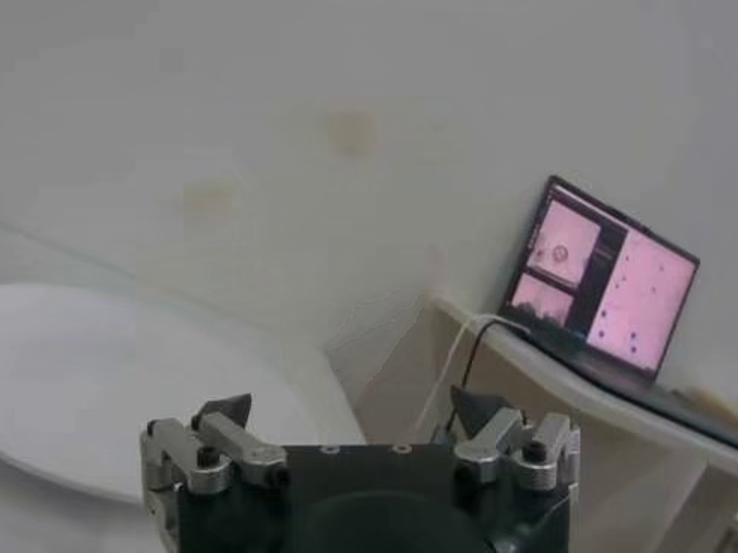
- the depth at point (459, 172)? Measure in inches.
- Maybe 31.9 in.
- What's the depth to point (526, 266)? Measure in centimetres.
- Around 84.0 cm.
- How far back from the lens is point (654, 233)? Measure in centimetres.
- Depth: 93.2 cm.
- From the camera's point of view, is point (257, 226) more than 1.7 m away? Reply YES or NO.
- NO
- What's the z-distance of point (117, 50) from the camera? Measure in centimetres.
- Its depth is about 64.2 cm.
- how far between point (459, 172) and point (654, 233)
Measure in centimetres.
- My estimate is 40.2 cm.
